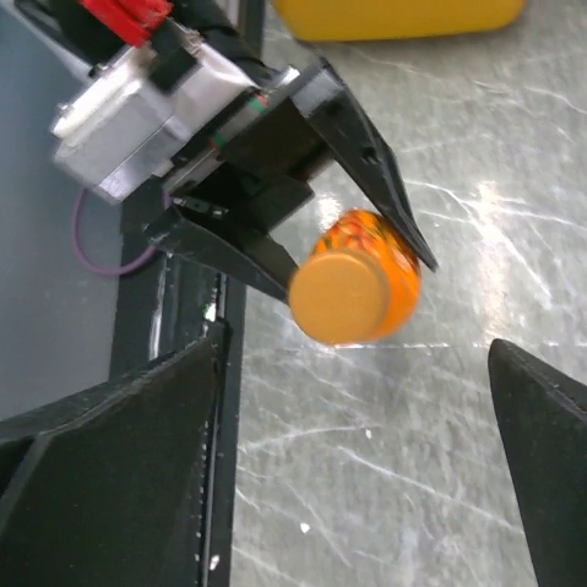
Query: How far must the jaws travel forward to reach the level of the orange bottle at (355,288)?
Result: 1.7 inches.
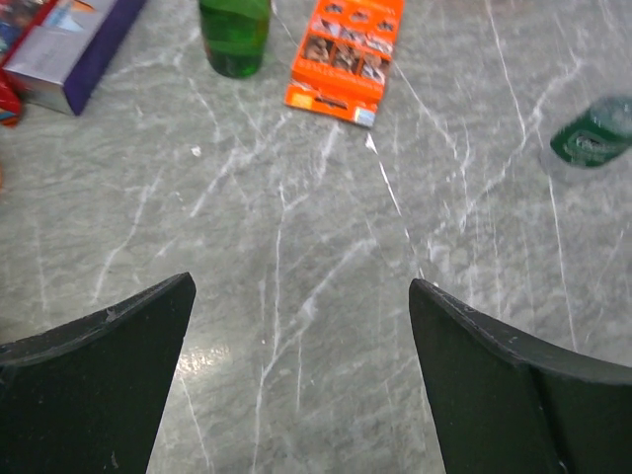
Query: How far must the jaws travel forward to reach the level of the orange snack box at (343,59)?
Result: 13.1 inches.
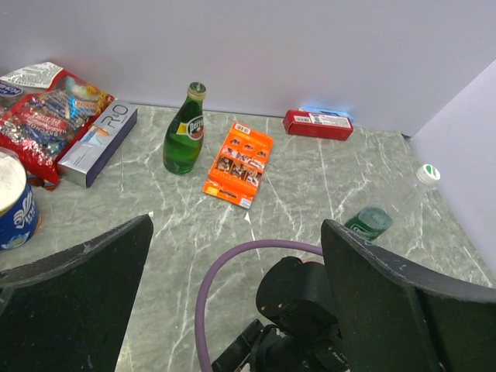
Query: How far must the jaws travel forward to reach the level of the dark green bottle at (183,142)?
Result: 12.1 inches.
